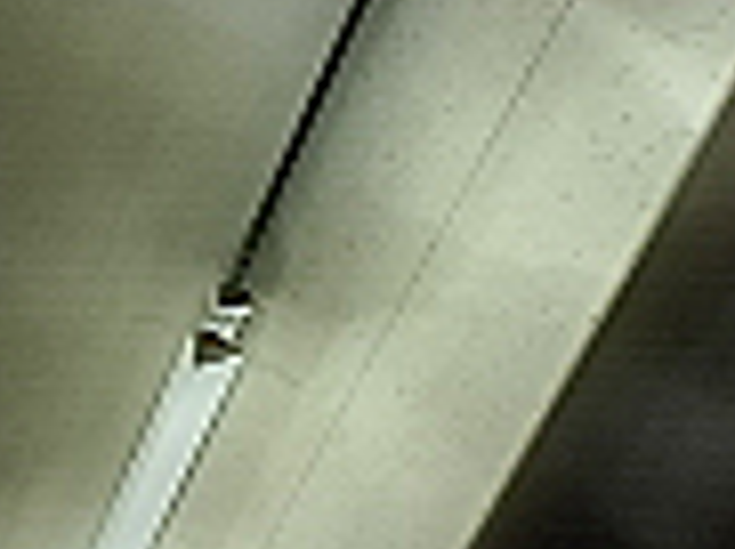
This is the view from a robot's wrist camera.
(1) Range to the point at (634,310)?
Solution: 7 in or so.
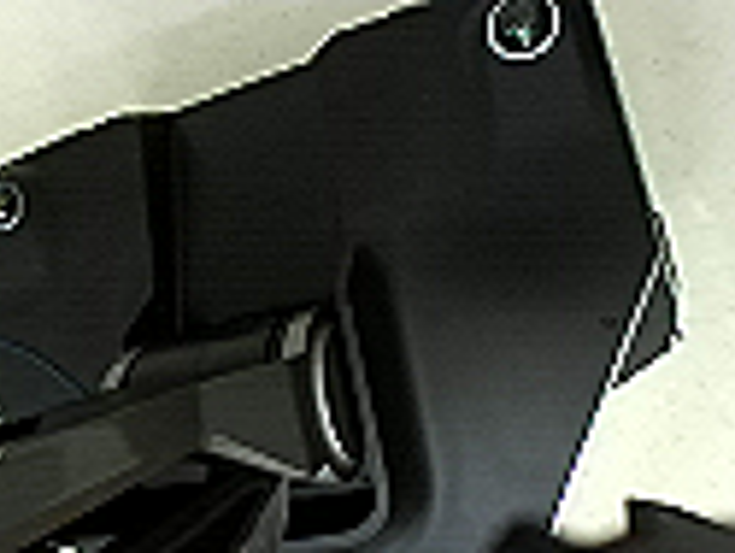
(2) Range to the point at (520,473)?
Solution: 15 in or so.
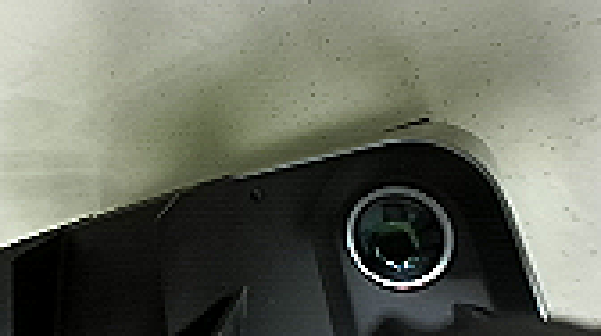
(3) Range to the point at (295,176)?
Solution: 8 in or so.
